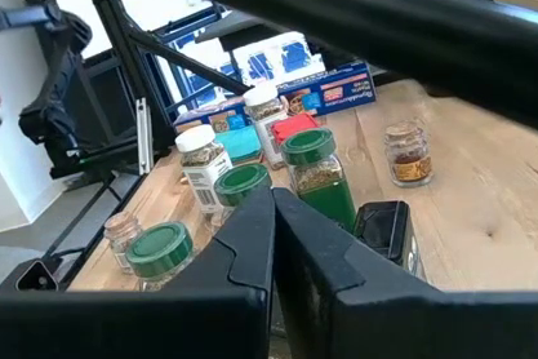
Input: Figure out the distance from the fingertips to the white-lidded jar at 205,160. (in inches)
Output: The gap is 15.5 in.
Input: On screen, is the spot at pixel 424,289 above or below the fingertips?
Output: The spot at pixel 424,289 appears below the fingertips in the picture.
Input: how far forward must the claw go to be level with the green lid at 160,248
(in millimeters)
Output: Looks like 138 mm.
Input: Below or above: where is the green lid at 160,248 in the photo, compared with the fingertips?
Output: In the photo, the green lid at 160,248 is below the fingertips.
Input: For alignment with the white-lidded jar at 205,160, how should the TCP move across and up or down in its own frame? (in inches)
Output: Go 1.7 in to the left and 6.0 in down.
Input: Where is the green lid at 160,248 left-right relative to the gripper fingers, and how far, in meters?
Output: Something like 0.059 m to the left.
